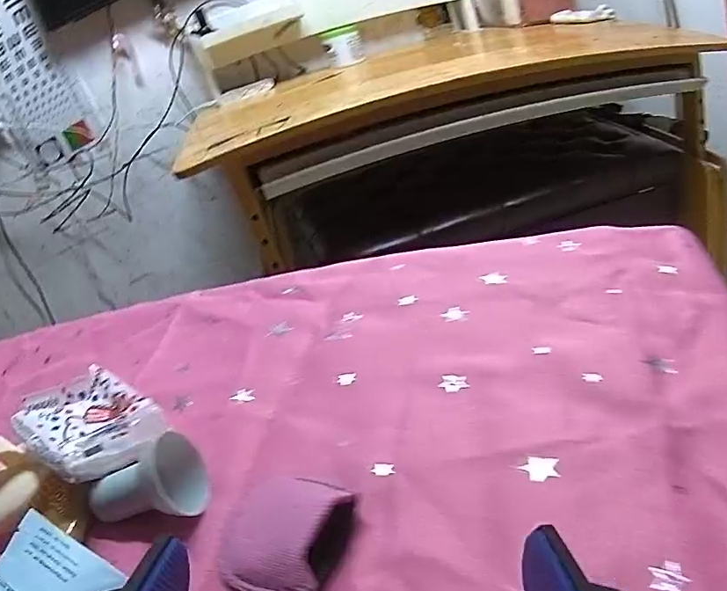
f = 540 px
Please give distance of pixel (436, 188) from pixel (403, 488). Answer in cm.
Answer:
About 98 centimeters.
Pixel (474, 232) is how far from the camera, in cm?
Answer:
About 99 centimeters.
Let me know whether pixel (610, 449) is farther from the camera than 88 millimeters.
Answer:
Yep.
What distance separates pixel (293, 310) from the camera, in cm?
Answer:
About 30 centimeters.
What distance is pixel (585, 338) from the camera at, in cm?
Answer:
About 21 centimeters.
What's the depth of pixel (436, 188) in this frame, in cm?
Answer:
About 110 centimeters.
